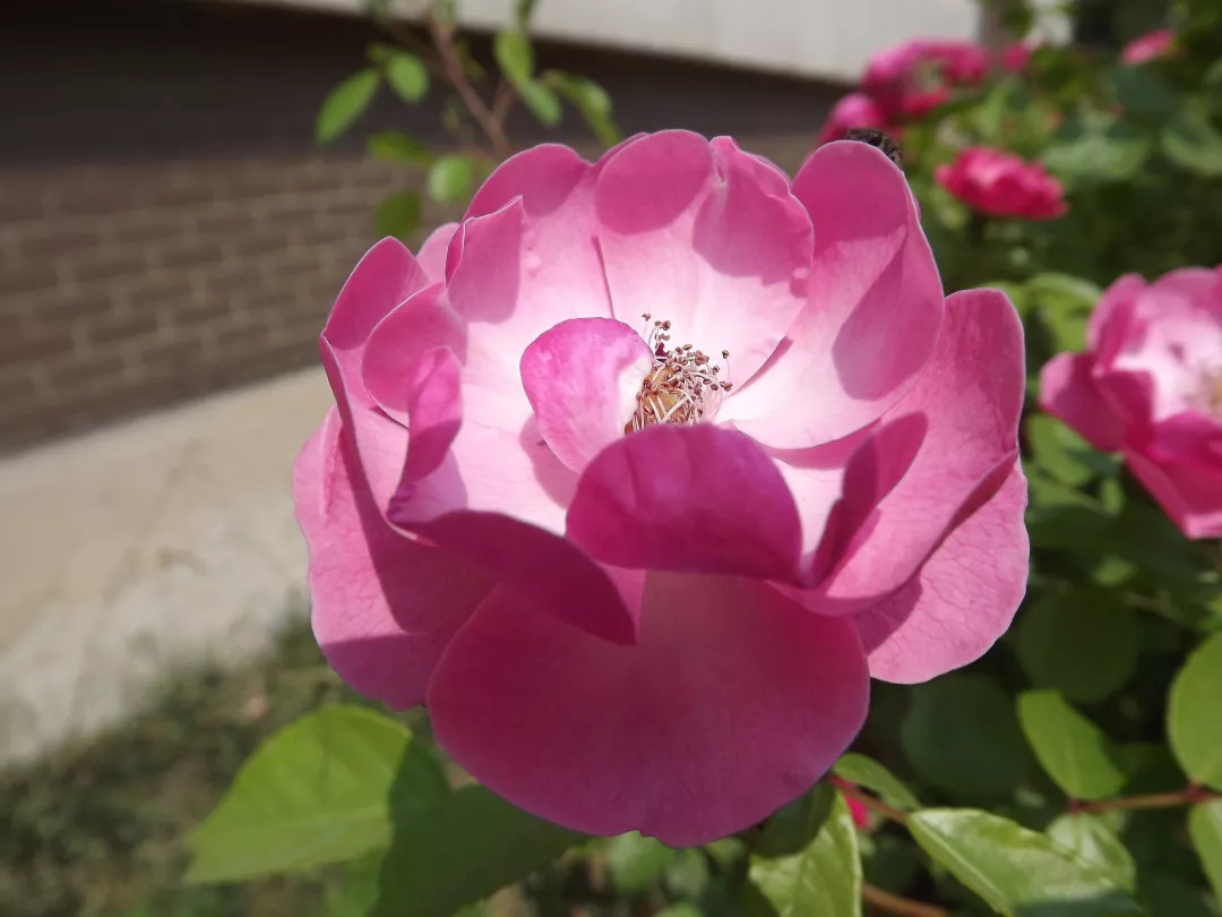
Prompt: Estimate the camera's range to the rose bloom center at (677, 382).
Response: 15.3 centimetres.

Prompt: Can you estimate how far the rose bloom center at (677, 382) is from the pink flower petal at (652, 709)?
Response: 4.6 centimetres.

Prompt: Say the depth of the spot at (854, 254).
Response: 13.8 centimetres.

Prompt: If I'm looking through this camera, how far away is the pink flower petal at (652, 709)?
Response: 12.4 centimetres.

